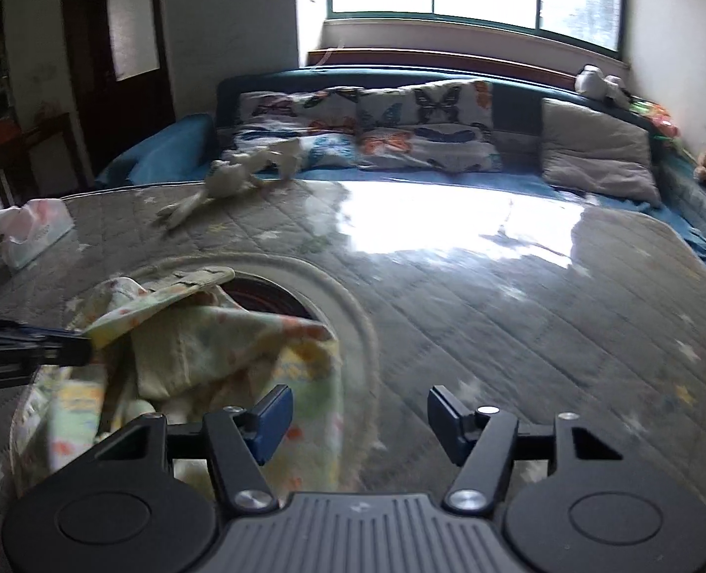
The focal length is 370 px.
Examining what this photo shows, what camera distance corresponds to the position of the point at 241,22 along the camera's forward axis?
144.2 cm

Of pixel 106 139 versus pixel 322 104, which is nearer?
pixel 322 104

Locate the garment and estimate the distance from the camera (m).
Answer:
[222,352], 0.218 m

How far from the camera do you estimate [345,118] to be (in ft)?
4.90

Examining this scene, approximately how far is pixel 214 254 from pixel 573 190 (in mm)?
1460

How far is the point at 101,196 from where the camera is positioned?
21.01 inches

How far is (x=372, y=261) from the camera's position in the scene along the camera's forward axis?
1.109 ft

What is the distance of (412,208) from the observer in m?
0.42

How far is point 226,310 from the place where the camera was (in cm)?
22.9

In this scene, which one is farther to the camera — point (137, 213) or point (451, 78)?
point (451, 78)

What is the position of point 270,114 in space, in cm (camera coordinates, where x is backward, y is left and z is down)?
(-152.8, 38.1, -79.9)

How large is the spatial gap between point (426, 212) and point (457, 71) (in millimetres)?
1553

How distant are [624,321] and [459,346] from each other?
0.17 meters

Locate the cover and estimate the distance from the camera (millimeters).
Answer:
(533, 308), 283 millimeters

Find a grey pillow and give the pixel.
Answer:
(602,160)

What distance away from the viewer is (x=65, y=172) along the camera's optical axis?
208.5 centimetres

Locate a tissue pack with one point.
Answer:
(34, 234)

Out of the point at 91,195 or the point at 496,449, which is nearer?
the point at 496,449

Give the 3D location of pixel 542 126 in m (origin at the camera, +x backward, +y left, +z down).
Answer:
(-1.432, -0.880, -0.763)

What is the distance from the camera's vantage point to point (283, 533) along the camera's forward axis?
4.6 centimetres

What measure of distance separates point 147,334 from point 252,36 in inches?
73.51
